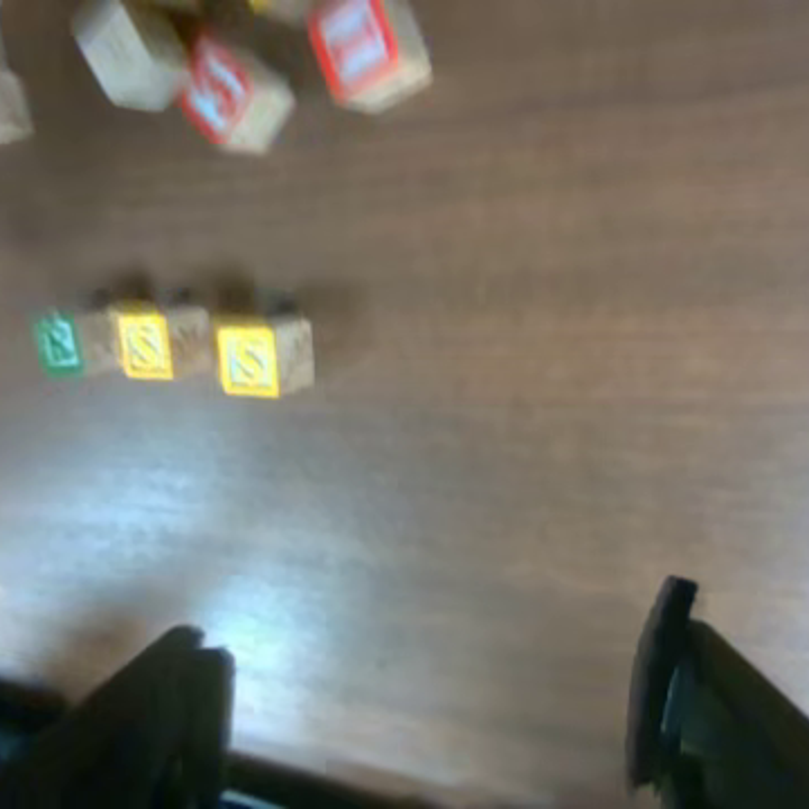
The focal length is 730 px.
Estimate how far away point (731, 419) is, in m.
0.268
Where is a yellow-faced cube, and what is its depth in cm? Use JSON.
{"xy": [266, 347], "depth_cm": 31.2}
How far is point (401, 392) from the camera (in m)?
0.325
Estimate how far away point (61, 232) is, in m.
0.392
